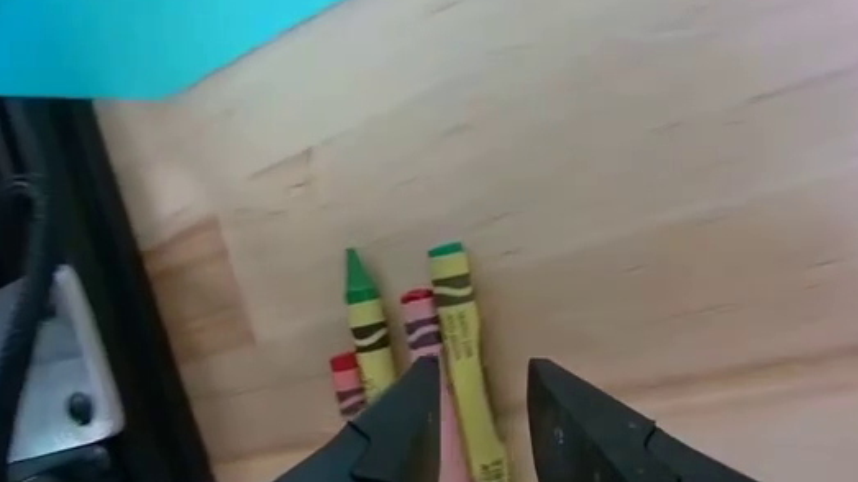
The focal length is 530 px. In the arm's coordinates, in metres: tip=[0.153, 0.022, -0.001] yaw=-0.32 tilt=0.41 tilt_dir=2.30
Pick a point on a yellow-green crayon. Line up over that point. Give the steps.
Yellow-green crayon: pixel (463, 358)
Going straight down, the gripper lands at: (504, 361)
Offset right in the image ~ -0.008 m
Offset up in the image ~ 0.002 m
Image right, in the arm's axes = (cos(yaw), sin(yaw)) = (cos(-0.32), sin(-0.32)) = (0.949, -0.315)
Image up, in the arm's axes = (-sin(yaw), cos(yaw)) = (0.315, 0.949)
Move = offset right * image right + offset up * image up = -0.008 * (0.949, -0.315) + 0.002 * (0.315, 0.949) = (-0.007, 0.004) m
Goal = tip + move = (0.153, 0.022) + (-0.007, 0.004) = (0.146, 0.026) m
Distance to move = sqrt((-0.007)**2 + 0.004**2) = 0.008 m
Already lined up (within 0.02 m)? 0.008 < 0.02, so yes
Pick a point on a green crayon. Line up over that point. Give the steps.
Green crayon: pixel (360, 317)
Going straight down, the gripper lands at: (504, 361)
Offset right in the image ~ -0.035 m
Offset up in the image ~ 0.010 m
Image right, in the arm's axes = (cos(yaw), sin(yaw)) = (cos(-0.32), sin(-0.32)) = (0.949, -0.315)
Image up, in the arm's axes = (-sin(yaw), cos(yaw)) = (0.315, 0.949)
Move = offset right * image right + offset up * image up = -0.035 * (0.949, -0.315) + 0.010 * (0.315, 0.949) = (-0.030, 0.021) m
Goal = tip + move = (0.153, 0.022) + (-0.030, 0.021) = (0.123, 0.043) m
Distance to move = sqrt((-0.030)**2 + 0.021**2) = 0.037 m
Already lined up (within 0.02 m)? 0.037 >= 0.02, so no
